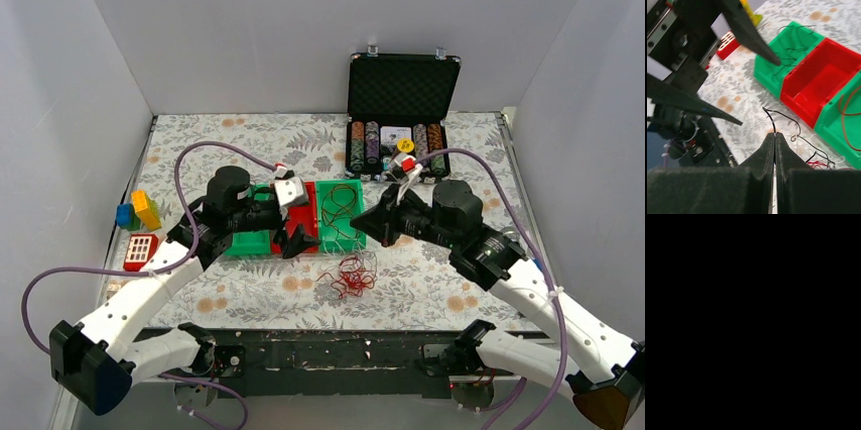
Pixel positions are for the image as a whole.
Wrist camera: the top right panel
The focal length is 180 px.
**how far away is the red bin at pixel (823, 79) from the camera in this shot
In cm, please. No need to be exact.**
Depth: 47 cm.

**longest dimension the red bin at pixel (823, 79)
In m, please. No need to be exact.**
Roughly 0.18 m.

